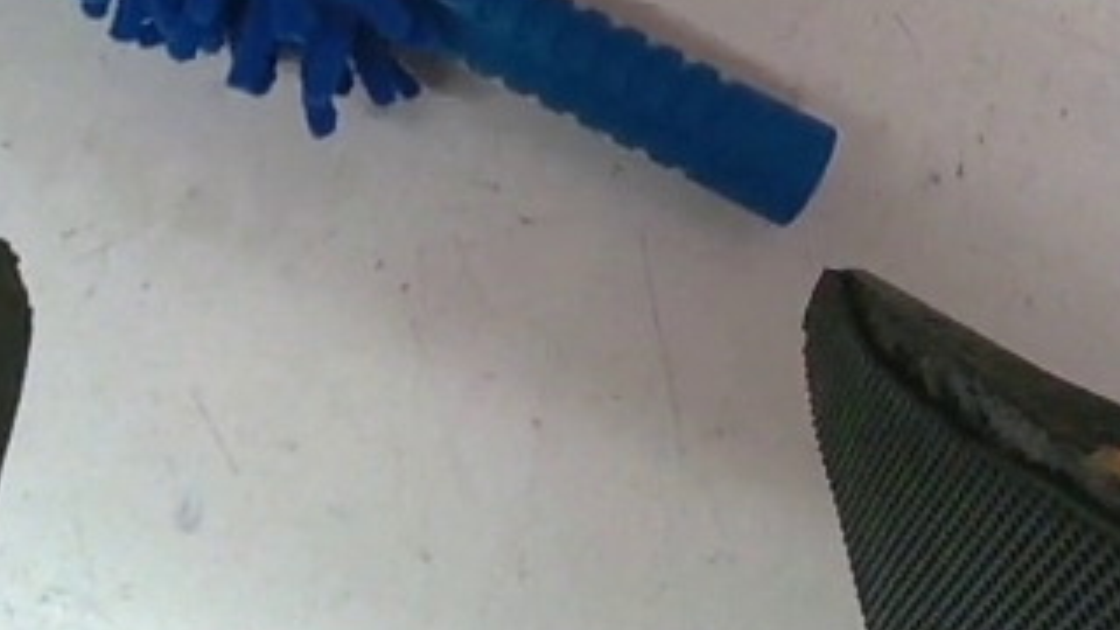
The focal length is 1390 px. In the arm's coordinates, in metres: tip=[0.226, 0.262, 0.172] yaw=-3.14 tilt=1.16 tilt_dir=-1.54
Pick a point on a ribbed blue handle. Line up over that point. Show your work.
Ribbed blue handle: at (719, 131)
Where the gripper would land: (459, 419)
Error right in the image ≈ 0.055 m
Error up in the image ≈ 0.057 m
Image right, in the arm's axes = (cos(yaw), sin(yaw)) = (cos(-3.14), sin(-3.14)) = (-1.000, -0.002)
Image up, in the arm's axes = (-sin(yaw), cos(yaw)) = (0.002, -1.000)
Move = error right × image right + error up × image up = 0.055 × (-1.000, -0.002) + 0.057 × (0.002, -1.000) = (-0.055, -0.057) m
New position = tip + move = (0.226, 0.262) + (-0.055, -0.057) = (0.171, 0.205) m
Length of the move = √((-0.055)² + (-0.057)²) = 0.079 m
Lined up before moving (within 0.02 m)? 0.079 ≥ 0.02, so no
